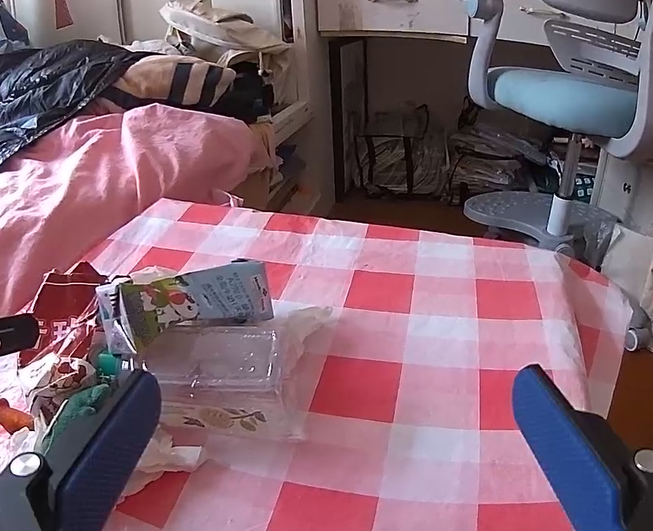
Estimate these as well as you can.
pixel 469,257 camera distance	0.407 meters
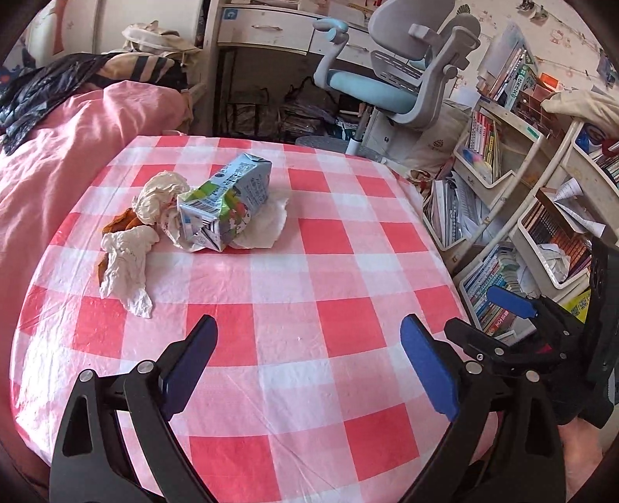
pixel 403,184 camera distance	0.459 meters
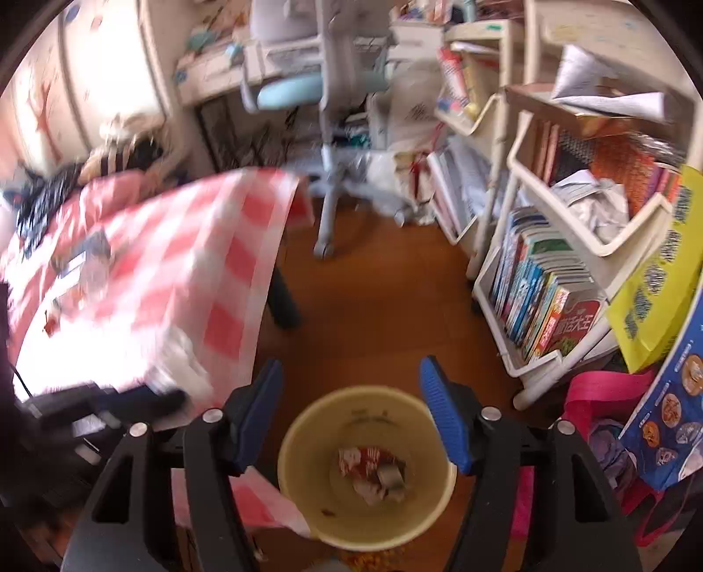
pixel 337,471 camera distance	0.415 meters
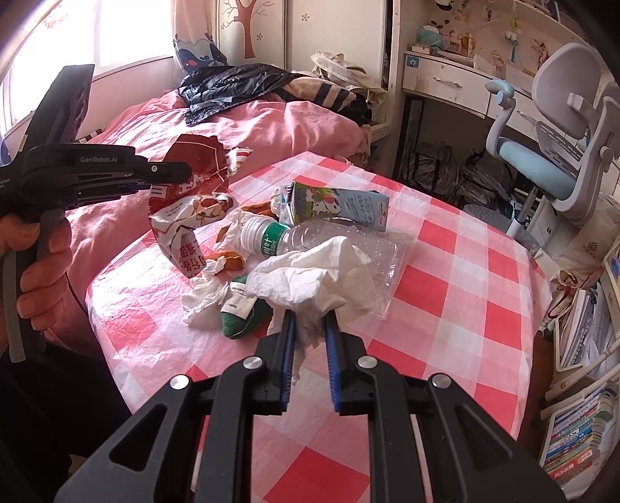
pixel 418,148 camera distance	1.209 meters
